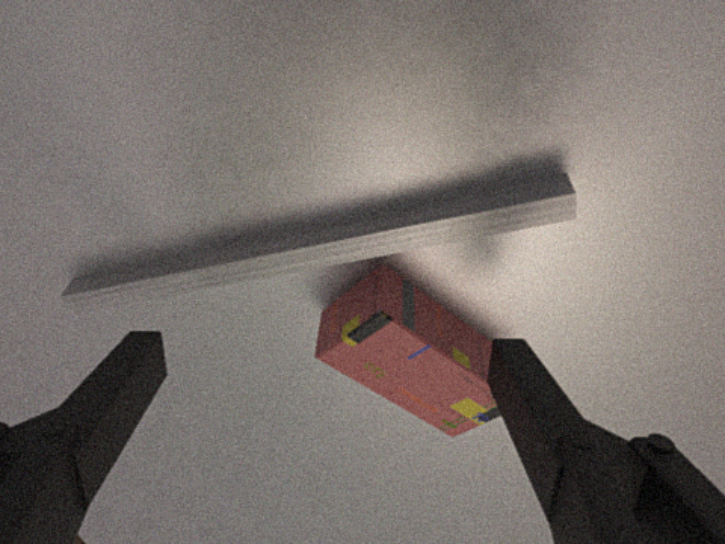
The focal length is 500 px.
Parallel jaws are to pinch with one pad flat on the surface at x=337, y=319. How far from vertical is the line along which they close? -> About 90 deg
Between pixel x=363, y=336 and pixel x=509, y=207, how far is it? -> About 5.4 centimetres
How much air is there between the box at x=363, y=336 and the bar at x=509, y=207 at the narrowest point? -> About 1.0 centimetres
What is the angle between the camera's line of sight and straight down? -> About 43 deg
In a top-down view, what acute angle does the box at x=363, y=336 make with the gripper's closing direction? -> About 40 deg
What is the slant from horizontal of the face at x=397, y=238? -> About 1 deg
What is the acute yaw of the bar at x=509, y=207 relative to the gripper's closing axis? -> About 19 deg
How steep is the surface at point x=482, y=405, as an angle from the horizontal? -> About 0 deg
